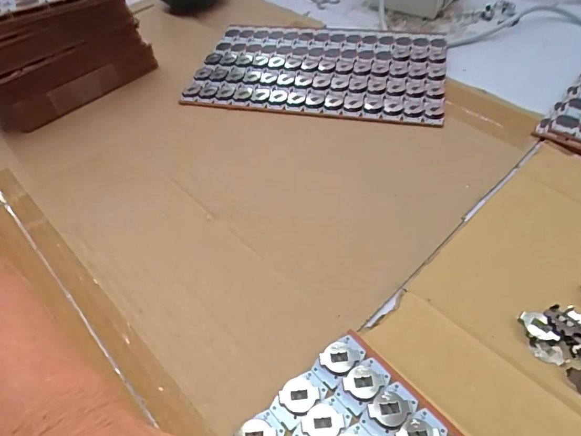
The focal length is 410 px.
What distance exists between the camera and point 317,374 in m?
0.225

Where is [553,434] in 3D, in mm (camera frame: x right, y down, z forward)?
(129, 106, 201)

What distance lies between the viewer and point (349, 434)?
20.5 cm

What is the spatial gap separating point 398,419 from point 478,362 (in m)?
0.058

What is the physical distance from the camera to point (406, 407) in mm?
210

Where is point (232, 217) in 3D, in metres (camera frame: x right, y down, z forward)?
(-0.043, -0.001, 0.306)

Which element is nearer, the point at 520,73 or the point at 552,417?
the point at 552,417

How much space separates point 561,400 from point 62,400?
0.806 ft

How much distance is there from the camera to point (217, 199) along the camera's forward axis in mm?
321

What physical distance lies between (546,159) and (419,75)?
0.144 meters

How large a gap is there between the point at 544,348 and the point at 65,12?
432 millimetres

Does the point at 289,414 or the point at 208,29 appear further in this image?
the point at 208,29

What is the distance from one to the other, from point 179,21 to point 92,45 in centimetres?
19.8

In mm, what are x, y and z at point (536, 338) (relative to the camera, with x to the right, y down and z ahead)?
(139, 68, 231)

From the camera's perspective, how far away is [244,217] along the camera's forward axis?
0.304 metres

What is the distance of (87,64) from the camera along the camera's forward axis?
1.278ft

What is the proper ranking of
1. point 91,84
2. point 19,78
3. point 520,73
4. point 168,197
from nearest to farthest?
point 168,197 → point 19,78 → point 91,84 → point 520,73

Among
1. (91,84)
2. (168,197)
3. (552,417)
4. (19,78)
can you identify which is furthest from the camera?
(91,84)

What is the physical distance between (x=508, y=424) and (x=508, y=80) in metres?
0.383

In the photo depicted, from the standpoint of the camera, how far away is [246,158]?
35.7 centimetres

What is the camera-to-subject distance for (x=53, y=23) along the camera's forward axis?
1.140 feet

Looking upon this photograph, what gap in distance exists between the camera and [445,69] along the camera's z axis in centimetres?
40.7

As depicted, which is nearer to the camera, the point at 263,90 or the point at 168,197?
the point at 168,197
